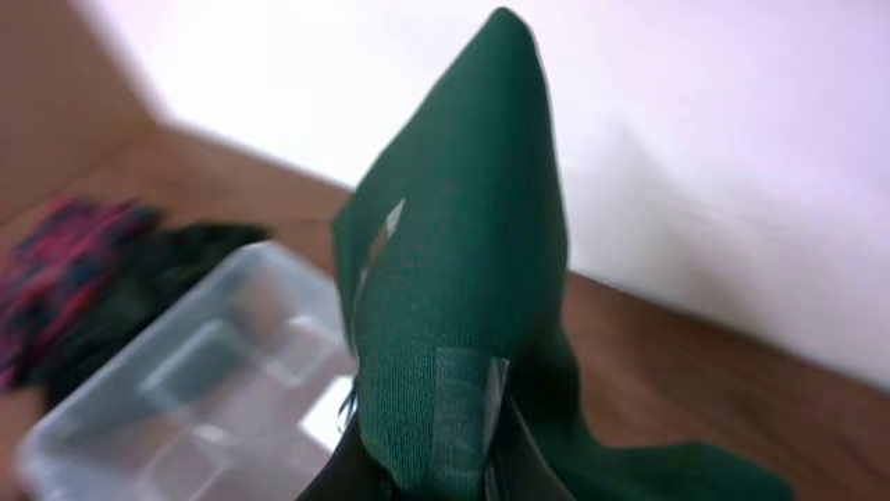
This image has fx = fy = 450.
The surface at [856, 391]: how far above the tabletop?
0.0 cm
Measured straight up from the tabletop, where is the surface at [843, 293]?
12.8 cm
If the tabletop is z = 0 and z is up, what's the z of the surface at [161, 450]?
2.0 cm
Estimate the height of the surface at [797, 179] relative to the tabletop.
23.2 cm
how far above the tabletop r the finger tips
39.8 cm
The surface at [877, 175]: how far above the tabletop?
24.5 cm
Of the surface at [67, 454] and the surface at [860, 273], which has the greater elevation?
the surface at [860, 273]
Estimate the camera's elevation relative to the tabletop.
49.2 cm
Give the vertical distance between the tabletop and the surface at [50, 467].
13.4 cm
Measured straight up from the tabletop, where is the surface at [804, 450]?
0.0 cm
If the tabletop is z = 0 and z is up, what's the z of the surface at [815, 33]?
33.4 cm
